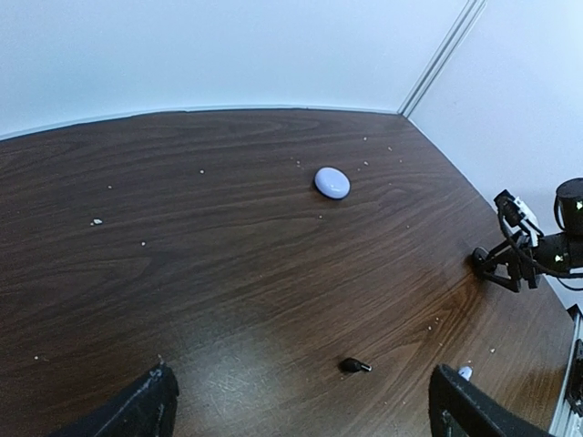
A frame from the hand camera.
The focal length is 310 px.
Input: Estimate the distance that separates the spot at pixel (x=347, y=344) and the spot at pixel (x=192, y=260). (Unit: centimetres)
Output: 16.8 centimetres.
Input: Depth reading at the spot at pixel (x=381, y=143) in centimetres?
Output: 58.4 centimetres.
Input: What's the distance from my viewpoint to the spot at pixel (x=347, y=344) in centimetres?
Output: 28.1 centimetres.
